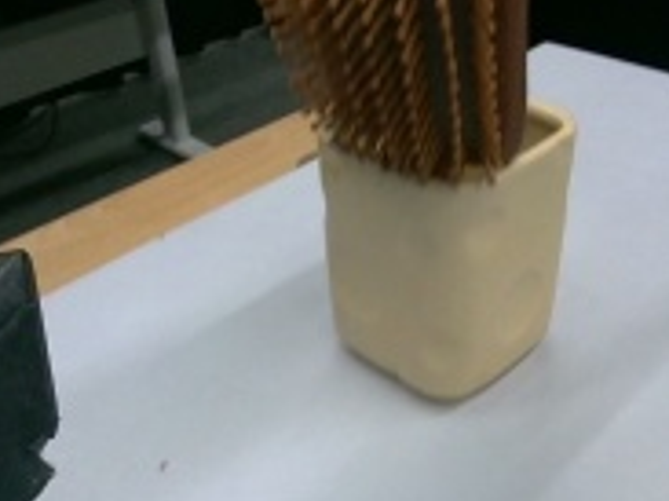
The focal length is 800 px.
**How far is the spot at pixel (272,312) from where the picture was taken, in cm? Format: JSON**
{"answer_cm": 40.6}

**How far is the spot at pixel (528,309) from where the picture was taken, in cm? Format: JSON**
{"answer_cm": 33.6}

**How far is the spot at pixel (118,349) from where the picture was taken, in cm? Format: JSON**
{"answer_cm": 39.1}

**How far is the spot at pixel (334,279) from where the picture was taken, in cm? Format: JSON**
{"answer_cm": 34.5}

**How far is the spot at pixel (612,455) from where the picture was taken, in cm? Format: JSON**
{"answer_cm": 31.1}

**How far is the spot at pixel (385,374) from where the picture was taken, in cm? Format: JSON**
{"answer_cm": 36.1}

